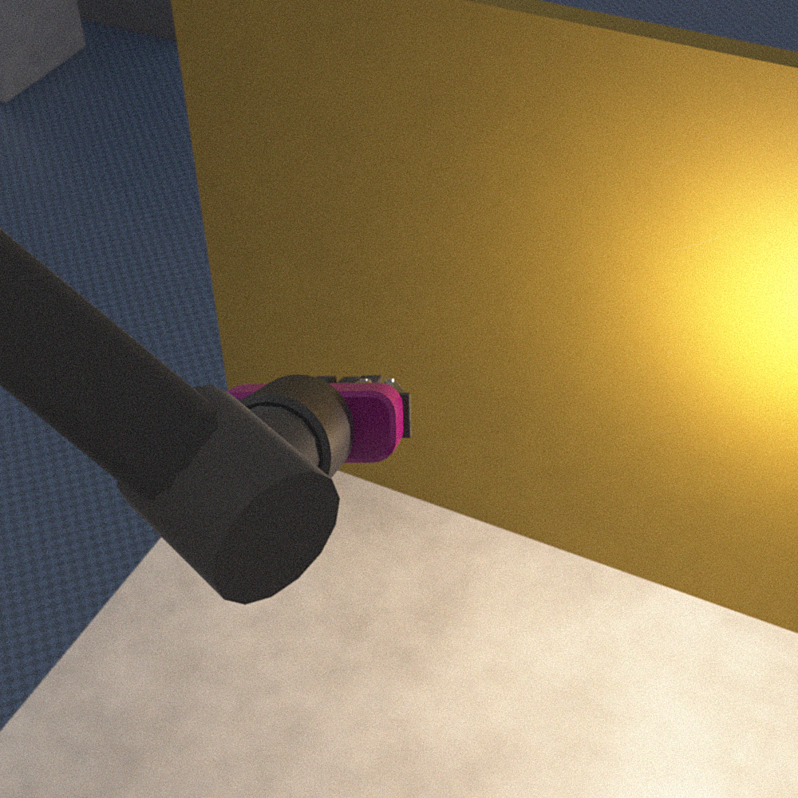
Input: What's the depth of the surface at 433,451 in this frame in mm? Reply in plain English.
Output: It's about 1110 mm away.
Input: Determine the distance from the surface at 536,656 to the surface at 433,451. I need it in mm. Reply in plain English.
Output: Around 200 mm, point to point.
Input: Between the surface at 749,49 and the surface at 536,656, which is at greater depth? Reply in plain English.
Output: The surface at 536,656 is more distant.
